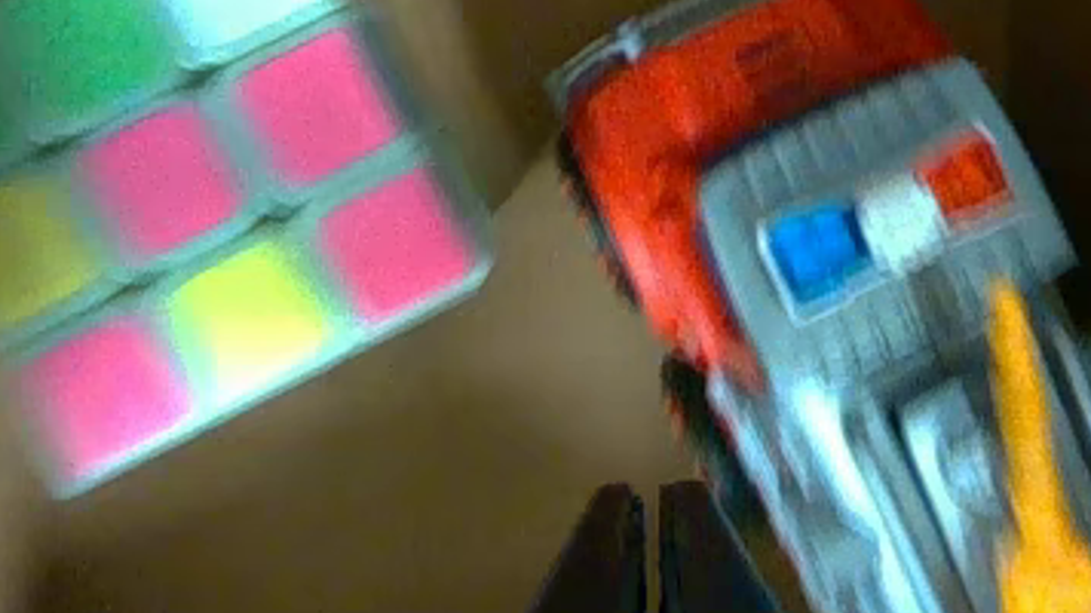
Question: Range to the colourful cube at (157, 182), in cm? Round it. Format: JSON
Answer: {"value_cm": 12}

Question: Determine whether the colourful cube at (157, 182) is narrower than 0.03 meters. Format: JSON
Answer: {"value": true}

